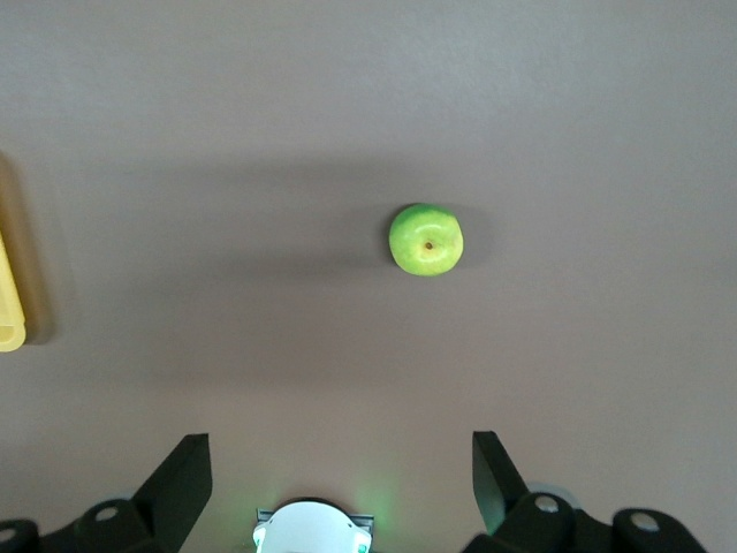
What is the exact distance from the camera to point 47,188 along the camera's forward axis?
1.755 feet

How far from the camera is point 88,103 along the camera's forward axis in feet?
1.63

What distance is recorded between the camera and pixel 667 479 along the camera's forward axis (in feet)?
2.12

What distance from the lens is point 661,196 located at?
50.3 centimetres

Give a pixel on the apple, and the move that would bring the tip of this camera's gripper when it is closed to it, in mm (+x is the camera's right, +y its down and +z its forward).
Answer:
(426,241), offset (69, -99, 307)

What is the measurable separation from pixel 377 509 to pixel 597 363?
15.69 inches

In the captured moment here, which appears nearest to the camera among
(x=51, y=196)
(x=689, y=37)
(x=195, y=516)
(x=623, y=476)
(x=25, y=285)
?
(x=195, y=516)

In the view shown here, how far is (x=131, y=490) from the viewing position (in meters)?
0.71

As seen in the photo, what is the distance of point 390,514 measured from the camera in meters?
0.70

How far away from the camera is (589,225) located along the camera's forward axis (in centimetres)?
51.9

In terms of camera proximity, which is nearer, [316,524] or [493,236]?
[493,236]

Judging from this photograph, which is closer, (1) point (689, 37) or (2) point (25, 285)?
(1) point (689, 37)

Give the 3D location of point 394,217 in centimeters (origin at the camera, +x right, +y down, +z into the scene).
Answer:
(2.7, -7.2, 52.8)

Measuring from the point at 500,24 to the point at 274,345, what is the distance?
45.9 centimetres

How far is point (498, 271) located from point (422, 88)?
0.755 ft

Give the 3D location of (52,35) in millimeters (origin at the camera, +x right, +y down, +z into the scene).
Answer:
(-342, -261, 475)

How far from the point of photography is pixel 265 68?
18.77 inches

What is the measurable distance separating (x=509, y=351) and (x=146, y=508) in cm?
53.0
